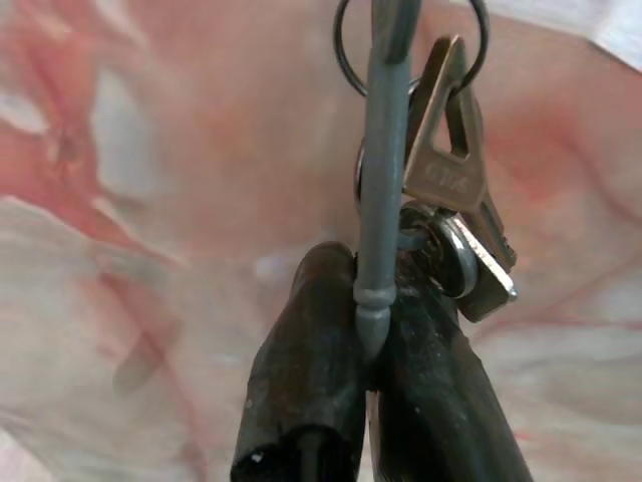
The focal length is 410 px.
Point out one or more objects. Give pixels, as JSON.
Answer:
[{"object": "wire ring", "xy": [485, 41]}]

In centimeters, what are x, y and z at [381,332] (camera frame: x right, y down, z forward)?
(1.0, 1.6, 6.3)

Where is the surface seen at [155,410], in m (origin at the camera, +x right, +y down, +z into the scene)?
(-0.089, 0.096, 0.216)

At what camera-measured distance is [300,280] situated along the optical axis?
0.07 metres

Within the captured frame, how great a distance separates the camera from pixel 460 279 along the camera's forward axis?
0.266ft

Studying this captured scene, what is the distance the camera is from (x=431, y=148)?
72 millimetres

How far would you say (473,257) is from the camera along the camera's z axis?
0.264 feet

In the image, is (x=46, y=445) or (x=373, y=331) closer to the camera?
(x=373, y=331)

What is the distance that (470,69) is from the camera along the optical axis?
0.08 meters

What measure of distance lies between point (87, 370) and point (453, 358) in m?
0.20

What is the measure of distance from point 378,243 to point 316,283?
0.043 feet

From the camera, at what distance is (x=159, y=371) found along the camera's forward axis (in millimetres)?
201

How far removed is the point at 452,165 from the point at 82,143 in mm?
117

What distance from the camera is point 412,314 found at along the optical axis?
0.07 m

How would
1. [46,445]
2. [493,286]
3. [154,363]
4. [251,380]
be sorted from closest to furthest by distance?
[251,380]
[493,286]
[154,363]
[46,445]

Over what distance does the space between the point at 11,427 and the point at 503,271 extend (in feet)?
0.93

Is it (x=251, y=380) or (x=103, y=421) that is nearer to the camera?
(x=251, y=380)

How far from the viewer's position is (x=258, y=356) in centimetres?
6.2
